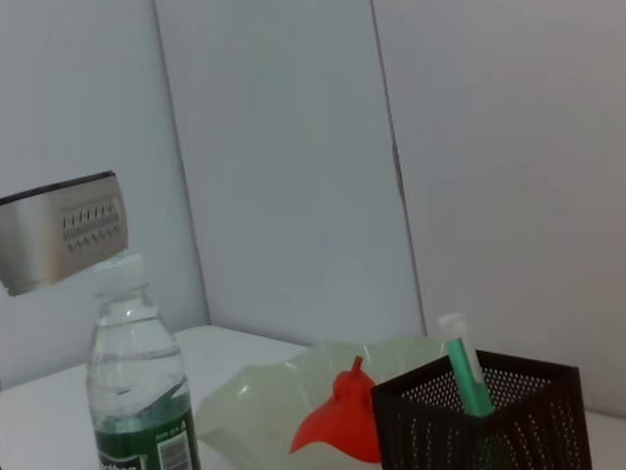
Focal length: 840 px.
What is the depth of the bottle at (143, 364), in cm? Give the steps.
True size: about 5.5 cm
Opposite edges: (87, 373), (181, 359)
Apparent size = sqrt((181 - 87)^2 + (373 - 359)^2) = 95 px
Depth = focal length * true size / apparent size = 840 * 5.5 / 95 = 48.6 cm
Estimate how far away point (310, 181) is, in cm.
84.0
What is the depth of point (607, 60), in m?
0.557
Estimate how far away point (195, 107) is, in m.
1.005
